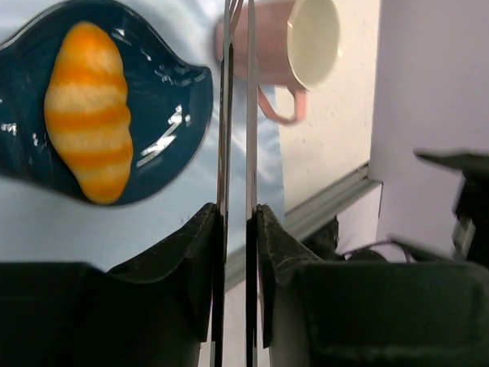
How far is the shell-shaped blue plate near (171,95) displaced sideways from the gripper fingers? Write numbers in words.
seven centimetres to the left

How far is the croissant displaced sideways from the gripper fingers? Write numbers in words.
eleven centimetres to the left

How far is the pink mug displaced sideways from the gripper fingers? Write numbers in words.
six centimetres to the right

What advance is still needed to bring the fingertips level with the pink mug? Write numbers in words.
nineteen centimetres

